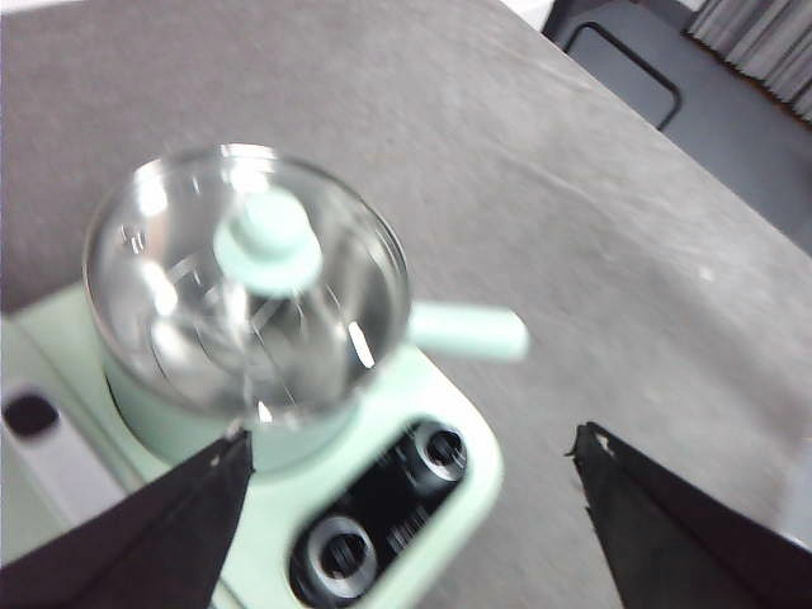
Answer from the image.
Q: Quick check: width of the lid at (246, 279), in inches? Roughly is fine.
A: 6in
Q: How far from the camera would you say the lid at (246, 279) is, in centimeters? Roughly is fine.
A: 27cm
